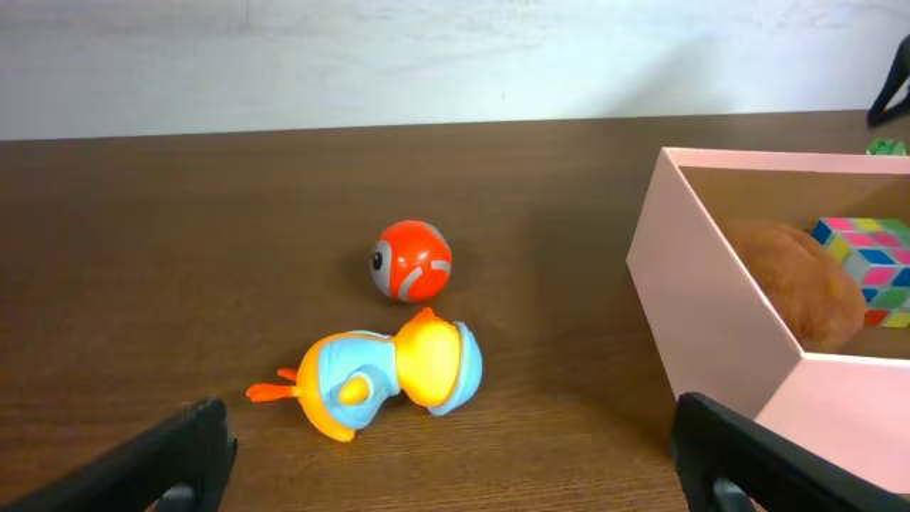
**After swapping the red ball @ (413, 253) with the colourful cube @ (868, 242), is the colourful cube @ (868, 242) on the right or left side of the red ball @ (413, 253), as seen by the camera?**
left

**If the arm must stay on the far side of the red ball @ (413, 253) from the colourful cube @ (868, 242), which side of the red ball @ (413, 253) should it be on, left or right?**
left

